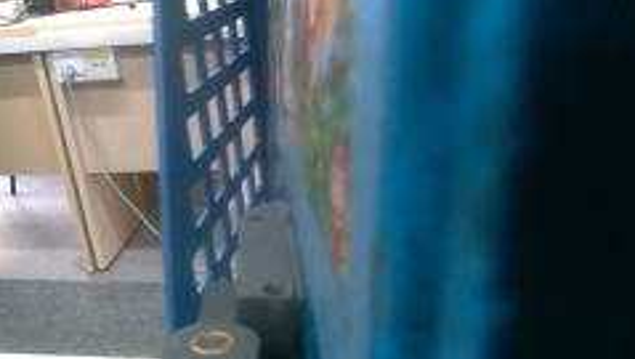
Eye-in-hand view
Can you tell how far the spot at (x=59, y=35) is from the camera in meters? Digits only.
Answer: 1.43
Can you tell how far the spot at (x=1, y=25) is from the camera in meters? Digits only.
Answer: 1.48
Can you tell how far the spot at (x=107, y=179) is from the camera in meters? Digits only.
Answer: 1.59
